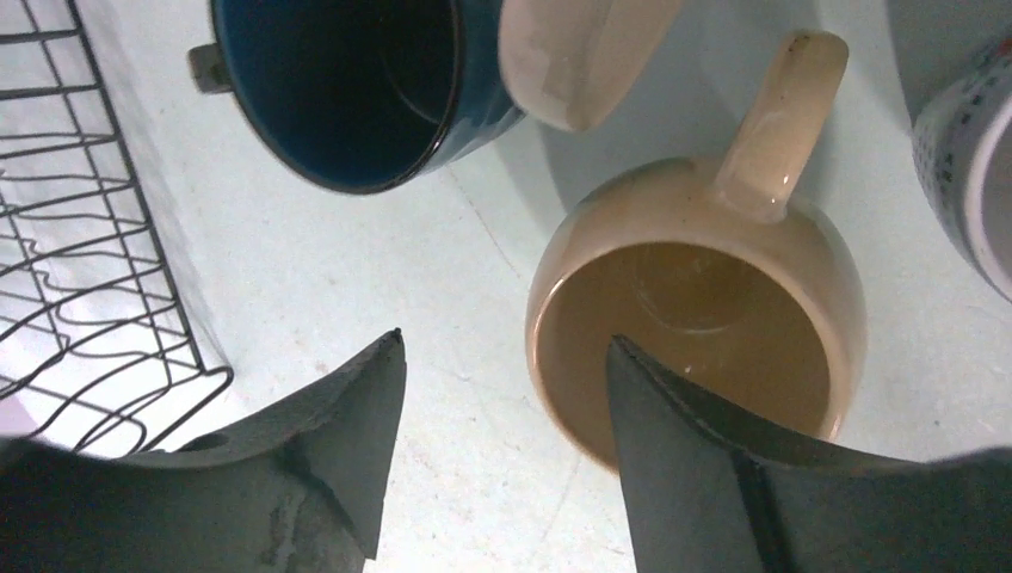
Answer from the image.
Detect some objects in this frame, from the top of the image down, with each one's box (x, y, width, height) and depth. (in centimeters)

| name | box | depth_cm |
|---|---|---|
| black wire rack | [0, 0, 233, 457] | 45.5 |
| dark blue mug | [189, 0, 334, 195] | 21.1 |
| beige mug | [526, 31, 340, 438] | 20.2 |

